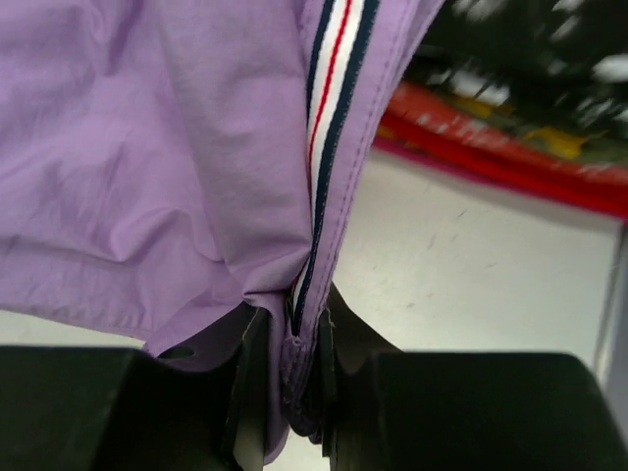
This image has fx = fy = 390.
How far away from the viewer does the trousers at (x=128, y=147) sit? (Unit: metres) 0.206 m.
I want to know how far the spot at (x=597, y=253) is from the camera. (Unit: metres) 0.400 m.
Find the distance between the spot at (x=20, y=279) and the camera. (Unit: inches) 7.3 in.
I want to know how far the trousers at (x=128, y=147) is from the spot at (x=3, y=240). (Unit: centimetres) 7.4 cm.
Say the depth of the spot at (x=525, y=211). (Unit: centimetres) 40.6 cm.
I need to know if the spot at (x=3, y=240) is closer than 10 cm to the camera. No.
